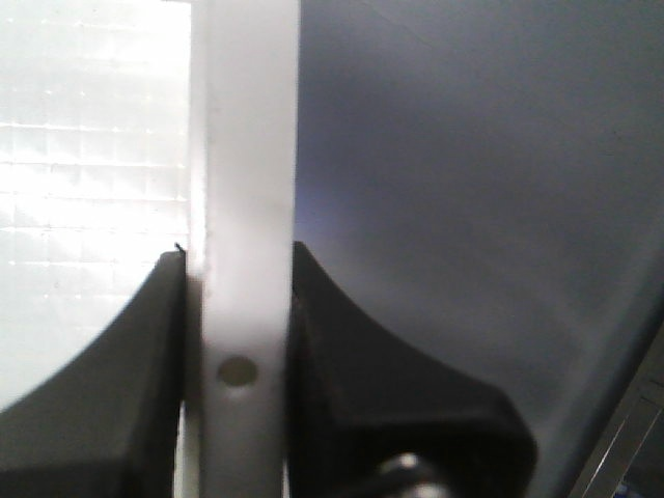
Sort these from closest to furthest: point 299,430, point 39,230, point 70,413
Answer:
point 70,413 < point 299,430 < point 39,230

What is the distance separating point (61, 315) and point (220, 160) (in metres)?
0.232

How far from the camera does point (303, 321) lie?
0.085 m

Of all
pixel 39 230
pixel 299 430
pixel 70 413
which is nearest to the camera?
pixel 70 413

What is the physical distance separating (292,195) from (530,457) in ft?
0.190

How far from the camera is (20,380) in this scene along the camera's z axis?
0.279 m

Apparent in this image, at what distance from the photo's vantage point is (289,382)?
0.093 meters

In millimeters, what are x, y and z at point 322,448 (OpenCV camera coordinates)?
(-1, 28, 66)

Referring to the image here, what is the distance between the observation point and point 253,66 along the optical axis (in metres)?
0.092

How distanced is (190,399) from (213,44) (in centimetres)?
6.5

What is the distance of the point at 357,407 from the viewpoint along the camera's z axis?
0.193ft

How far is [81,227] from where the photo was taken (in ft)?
0.898

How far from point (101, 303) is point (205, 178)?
0.220 metres

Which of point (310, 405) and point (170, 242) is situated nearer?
point (310, 405)

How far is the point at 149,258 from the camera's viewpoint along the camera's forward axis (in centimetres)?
27.9

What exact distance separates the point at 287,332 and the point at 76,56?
237 mm

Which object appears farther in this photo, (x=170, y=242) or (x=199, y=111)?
(x=170, y=242)

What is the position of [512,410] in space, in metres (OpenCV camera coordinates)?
(0.021, 0.021, 0.060)

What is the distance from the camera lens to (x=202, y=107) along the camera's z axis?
96 millimetres

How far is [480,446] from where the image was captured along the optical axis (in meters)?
0.057

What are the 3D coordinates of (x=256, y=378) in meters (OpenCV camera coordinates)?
(-0.013, 0.027, 0.093)

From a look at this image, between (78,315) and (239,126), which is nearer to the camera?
(239,126)

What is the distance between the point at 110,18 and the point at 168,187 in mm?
90
